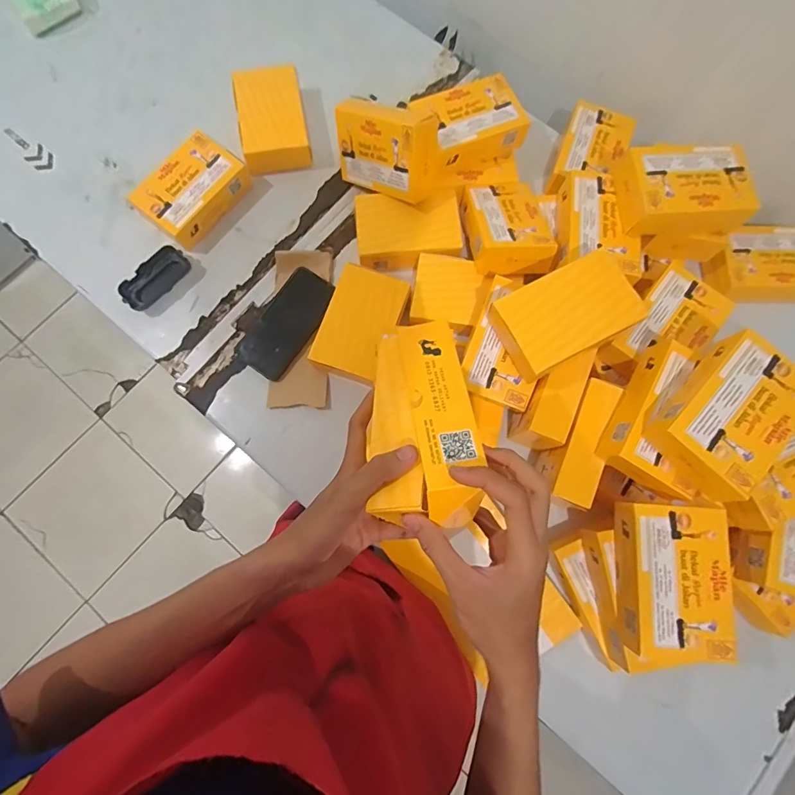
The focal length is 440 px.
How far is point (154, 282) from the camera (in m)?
0.68
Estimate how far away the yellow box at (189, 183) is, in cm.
70.8
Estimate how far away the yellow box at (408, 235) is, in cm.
69.2
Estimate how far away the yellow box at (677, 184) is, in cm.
61.2
